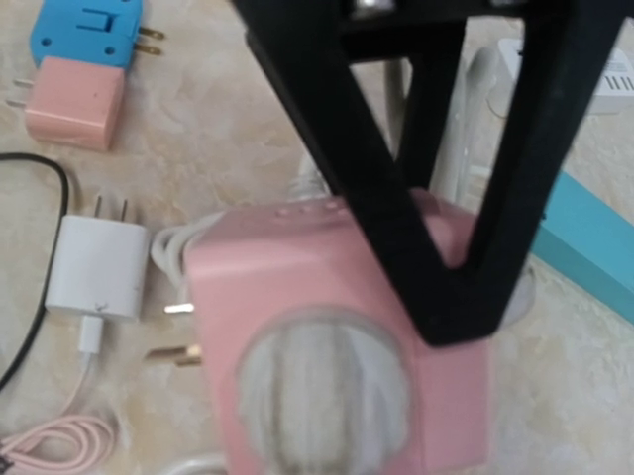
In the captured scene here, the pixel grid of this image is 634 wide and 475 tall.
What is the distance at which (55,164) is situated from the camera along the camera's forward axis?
0.780 feet

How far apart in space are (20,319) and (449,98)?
210mm

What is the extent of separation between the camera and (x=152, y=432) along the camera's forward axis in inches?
8.74

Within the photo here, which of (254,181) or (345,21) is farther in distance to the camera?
(254,181)

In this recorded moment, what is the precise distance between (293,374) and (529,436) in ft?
0.846

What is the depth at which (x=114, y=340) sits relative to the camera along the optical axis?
23.0 cm

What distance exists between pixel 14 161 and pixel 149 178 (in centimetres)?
7.2

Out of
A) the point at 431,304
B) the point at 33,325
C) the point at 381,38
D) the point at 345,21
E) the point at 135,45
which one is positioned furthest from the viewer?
the point at 135,45

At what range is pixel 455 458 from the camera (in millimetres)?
102

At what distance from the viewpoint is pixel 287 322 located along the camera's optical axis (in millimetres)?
90

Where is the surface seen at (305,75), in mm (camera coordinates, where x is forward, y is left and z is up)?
(68, 1, 22)

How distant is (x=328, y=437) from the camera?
0.080 m

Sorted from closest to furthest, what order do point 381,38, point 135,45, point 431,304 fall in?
1. point 431,304
2. point 381,38
3. point 135,45

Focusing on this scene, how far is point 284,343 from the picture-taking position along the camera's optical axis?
0.281ft

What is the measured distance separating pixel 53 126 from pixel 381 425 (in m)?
0.220

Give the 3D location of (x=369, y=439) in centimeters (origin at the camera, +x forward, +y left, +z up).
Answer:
(8.1, -1.0, -3.4)

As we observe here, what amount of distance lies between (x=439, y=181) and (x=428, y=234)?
0.081 meters

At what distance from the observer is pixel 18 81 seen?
9.88 inches

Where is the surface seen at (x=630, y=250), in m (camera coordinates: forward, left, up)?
(0.313, -0.219, -0.009)

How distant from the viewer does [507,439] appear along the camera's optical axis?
275mm

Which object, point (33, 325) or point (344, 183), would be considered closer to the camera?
point (344, 183)

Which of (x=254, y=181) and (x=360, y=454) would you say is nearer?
(x=360, y=454)

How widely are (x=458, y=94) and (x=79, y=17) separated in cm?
22.2
